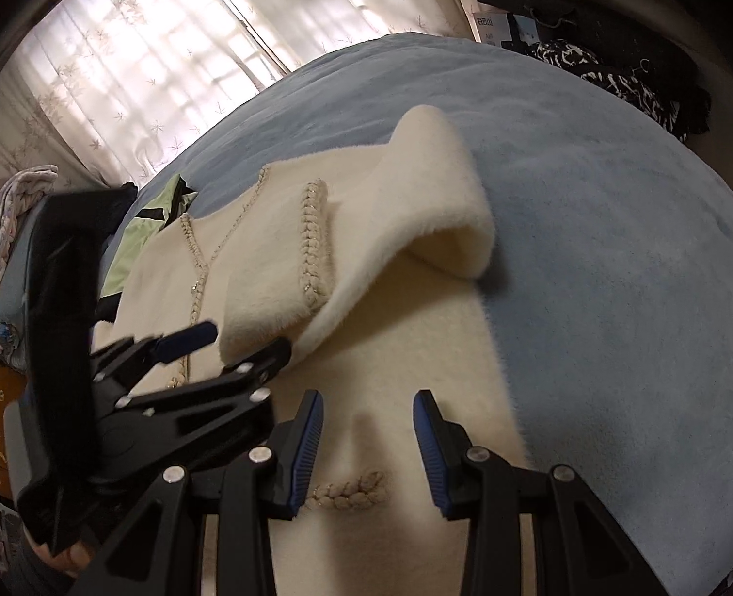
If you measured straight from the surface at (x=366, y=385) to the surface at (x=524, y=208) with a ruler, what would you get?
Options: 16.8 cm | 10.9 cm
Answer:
16.8 cm
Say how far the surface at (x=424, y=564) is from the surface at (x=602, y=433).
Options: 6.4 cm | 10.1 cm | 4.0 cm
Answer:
10.1 cm
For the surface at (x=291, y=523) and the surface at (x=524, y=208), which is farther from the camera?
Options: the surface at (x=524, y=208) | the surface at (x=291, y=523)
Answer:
the surface at (x=524, y=208)
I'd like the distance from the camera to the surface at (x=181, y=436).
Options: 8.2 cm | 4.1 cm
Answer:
8.2 cm
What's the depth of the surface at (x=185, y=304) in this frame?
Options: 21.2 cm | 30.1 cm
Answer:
30.1 cm
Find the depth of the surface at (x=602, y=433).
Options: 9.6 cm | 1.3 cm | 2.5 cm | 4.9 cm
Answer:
9.6 cm
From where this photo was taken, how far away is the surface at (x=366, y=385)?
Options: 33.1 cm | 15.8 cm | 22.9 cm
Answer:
15.8 cm
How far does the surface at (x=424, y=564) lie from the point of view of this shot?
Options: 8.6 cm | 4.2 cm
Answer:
8.6 cm
